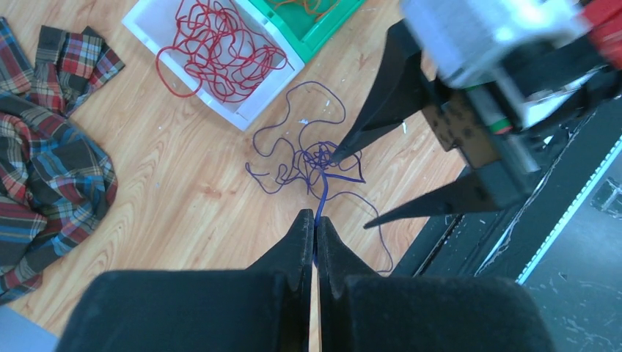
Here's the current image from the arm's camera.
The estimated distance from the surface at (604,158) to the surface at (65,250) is 0.77 m.
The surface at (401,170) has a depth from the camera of 0.45 m.
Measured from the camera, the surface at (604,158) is 0.44 m away.
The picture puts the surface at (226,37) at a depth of 0.43 m.
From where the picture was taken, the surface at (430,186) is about 0.45 m away.
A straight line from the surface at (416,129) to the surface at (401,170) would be 0.06 m long.
